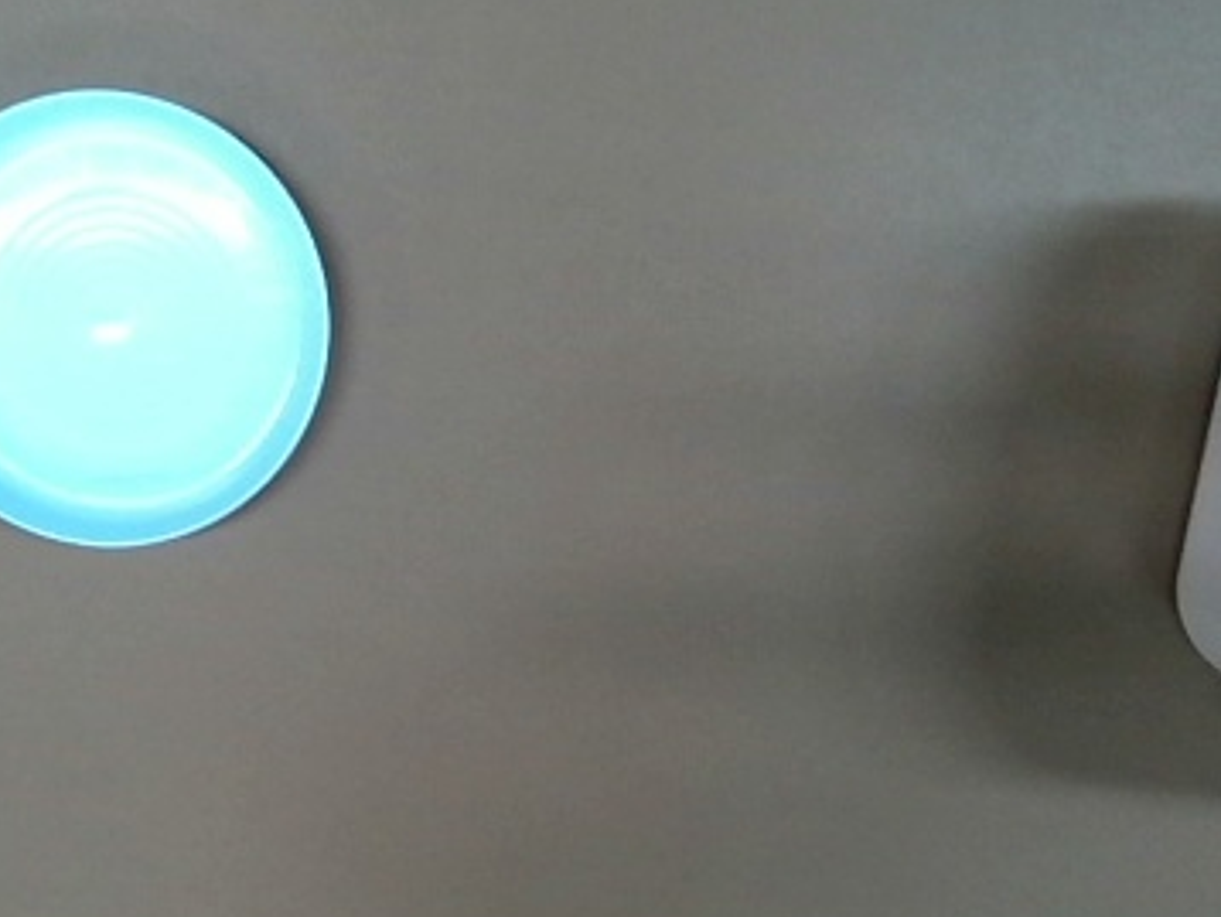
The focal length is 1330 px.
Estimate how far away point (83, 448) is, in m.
0.566
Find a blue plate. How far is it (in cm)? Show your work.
Location: (104, 288)
Edges: (105, 93), (105, 547)
Size in the image = 547 − 93 = 454 px
Actual size ≈ 18.5 cm
Distance from the camera = focal length × actual size / size in the image = 1330 × 18.5 / 454 = 54.2 cm
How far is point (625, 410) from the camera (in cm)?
56.4
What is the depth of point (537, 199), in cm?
54.8
